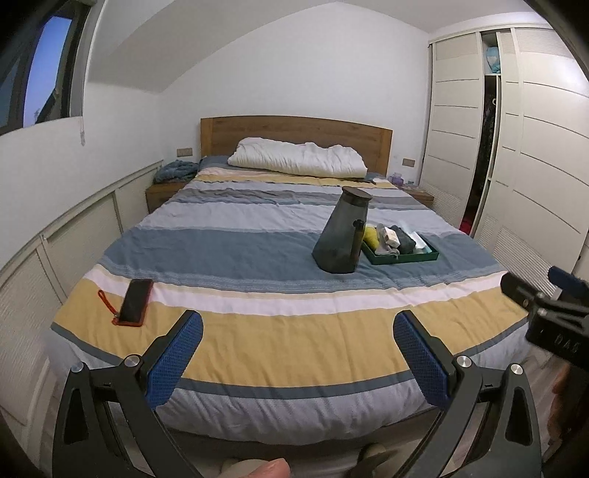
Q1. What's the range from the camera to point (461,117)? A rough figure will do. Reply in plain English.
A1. Looks like 5 feet.

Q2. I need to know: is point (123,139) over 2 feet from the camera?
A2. yep

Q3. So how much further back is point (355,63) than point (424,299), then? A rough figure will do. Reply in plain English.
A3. Roughly 4 feet farther from the camera.

